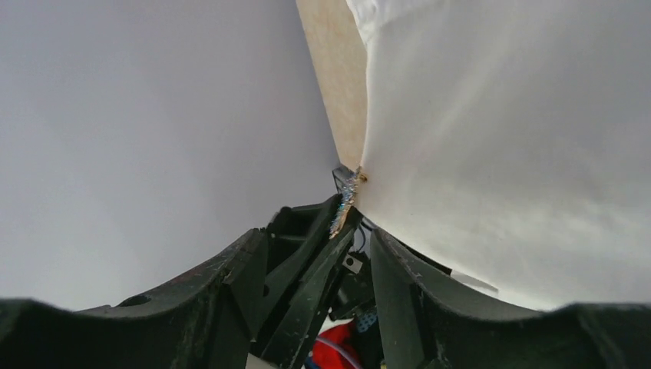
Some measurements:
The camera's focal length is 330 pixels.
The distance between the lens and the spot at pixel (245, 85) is 0.639 metres.
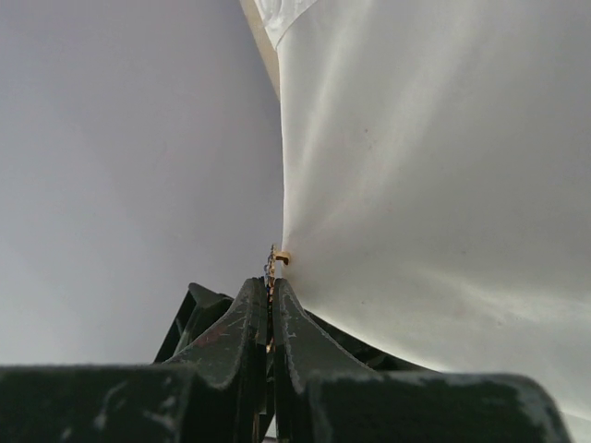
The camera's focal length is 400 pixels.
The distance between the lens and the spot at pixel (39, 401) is 0.030 metres.
